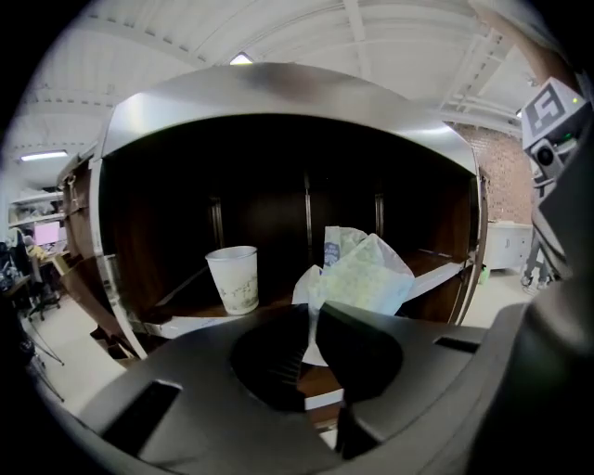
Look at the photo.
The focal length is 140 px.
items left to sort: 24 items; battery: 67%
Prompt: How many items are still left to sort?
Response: There are 24 items left to sort.

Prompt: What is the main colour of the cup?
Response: White

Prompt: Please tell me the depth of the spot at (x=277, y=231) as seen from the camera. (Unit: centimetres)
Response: 52.0 cm

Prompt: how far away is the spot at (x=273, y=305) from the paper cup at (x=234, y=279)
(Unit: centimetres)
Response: 7.5 cm

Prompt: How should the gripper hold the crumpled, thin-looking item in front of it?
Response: Pinch it gently and lift slowly so that it doesn't tear.

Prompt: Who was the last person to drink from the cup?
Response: The photo can't tell us who last drank from it.

